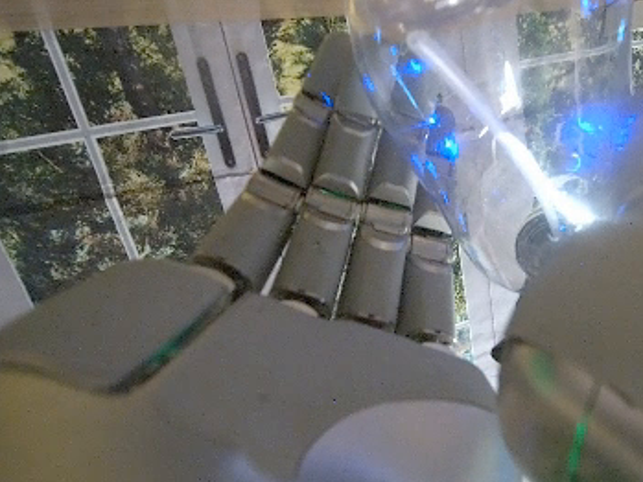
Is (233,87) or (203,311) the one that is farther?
(233,87)

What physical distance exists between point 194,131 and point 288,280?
0.503 meters

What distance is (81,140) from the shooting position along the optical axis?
56.2 cm

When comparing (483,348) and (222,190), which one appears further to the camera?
(483,348)

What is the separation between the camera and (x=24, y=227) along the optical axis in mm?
580

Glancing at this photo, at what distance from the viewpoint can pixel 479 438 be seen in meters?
0.058

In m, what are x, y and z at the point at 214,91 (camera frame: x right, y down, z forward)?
(-0.123, -0.172, 0.558)

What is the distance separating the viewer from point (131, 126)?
1.843 ft

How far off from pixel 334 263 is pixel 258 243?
1.9cm

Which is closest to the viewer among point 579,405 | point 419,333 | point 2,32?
point 579,405

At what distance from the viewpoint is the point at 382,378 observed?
6.4cm

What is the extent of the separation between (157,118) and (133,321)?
0.536 m

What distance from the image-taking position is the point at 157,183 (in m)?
0.582

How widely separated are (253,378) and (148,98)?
552mm

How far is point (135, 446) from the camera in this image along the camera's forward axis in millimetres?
59

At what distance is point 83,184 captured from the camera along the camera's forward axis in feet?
1.886

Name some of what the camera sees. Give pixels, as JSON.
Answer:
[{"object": "bottle", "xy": [502, 63]}]

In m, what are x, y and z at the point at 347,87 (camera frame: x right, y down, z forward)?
(0.008, -0.041, 0.121)
